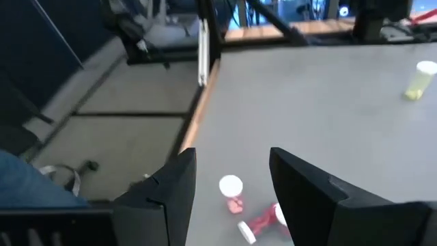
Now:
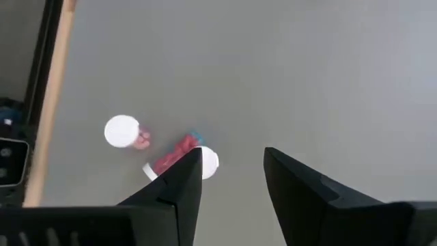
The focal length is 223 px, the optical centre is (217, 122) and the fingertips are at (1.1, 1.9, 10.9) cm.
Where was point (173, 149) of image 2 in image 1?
[262, 214]
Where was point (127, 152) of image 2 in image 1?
[225, 213]
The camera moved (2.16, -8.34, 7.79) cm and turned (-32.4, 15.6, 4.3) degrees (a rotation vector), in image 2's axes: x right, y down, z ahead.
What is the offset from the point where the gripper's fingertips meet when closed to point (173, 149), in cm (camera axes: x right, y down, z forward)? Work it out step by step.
Same point in image 1: (262, 214)
Lens distortion: small
Corrected for the turn = (262, 214) rotated by (32.4, -15.6, -4.3) degrees = (200, 81)
Parallax in y = 81 - 149 = -68 px
Pixels from centre = 81 - 122 = -41 px
Depth = (focal length × move down - pixels from centre × move ahead) / parallax = (223 × (-8.34) - (-41) × 7.79) / (-68) = (-1859.82 - (-319.39)) / (-68) = -1540.43 / (-68) = 22.7 cm
Right of the camera = (x - centre x) × depth / focal length = (173 - 217) × 22.7 / 223 = -4.5 cm
Down from the camera = (y - centre y) × depth / focal length = (149 - 122) × 22.7 / 223 = 2.7 cm
From the fingertips = (right, down, depth) - fingertips = (-4.5, 2.7, 22.7) - (1.1, 1.9, 10.9) = (-5.6, 0.8, 11.8) cm
Between the fingers? no
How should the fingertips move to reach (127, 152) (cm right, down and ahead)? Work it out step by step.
Same point in image 1: (225, 213)
Lens distortion: small
Corrected for the turn = (225, 213) rotated by (32.4, -15.6, -4.3) degrees = (165, 83)
Parallax in y = 83 - 152 = -69 px
Pixels from centre = 83 - 122 = -39 px
Depth = (focal length × move down - pixels from centre × move ahead) / parallax = (223 × (-8.34) - (-39) × 7.79) / (-69) = (-1859.82 - (-303.81)) / (-69) = -1556.01 / (-69) = 22.6 cm
Right of the camera = (x - centre x) × depth / focal length = (127 - 217) × 22.6 / 223 = -9.1 cm
Down from the camera = (y - centre y) × depth / focal length = (152 - 122) × 22.6 / 223 = 3.0 cm
From the fingertips = (right, down, depth) - fingertips = (-9.1, 3.0, 22.6) - (1.1, 1.9, 10.9) = (-10.2, 1.1, 11.7) cm
Between the fingers? no
